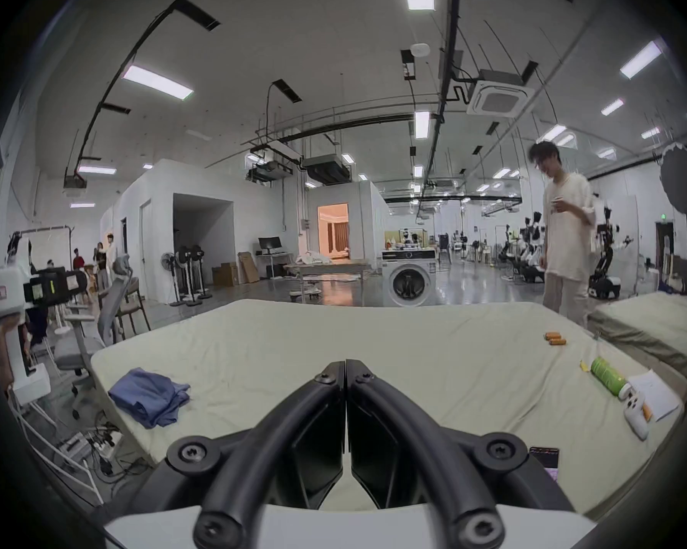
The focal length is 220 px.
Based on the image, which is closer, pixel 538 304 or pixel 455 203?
pixel 538 304

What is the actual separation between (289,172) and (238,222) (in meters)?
2.464

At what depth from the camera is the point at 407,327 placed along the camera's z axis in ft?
2.963

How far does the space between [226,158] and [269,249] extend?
499.6 centimetres

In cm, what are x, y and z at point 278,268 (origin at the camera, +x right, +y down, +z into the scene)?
(-205.7, -17.1, 674.1)

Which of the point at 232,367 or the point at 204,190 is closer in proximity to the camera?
the point at 232,367

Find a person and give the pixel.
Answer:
[565,235]

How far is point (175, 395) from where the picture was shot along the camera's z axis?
39.5cm

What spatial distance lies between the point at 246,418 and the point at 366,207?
737.3cm

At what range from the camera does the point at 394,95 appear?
4.823m

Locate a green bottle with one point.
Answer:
(609, 375)

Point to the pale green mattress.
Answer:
[379, 344]

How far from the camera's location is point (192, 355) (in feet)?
2.158

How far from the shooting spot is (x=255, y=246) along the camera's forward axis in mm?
6356

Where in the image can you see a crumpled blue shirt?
(150,397)

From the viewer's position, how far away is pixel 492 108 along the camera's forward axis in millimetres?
2471

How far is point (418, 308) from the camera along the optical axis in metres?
1.165

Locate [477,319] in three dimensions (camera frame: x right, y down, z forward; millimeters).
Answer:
(622, 215, 882)

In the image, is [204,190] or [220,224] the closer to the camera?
[204,190]

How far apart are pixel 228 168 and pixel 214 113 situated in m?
3.107

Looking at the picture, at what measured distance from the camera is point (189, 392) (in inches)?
18.07

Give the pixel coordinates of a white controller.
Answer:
(636, 409)
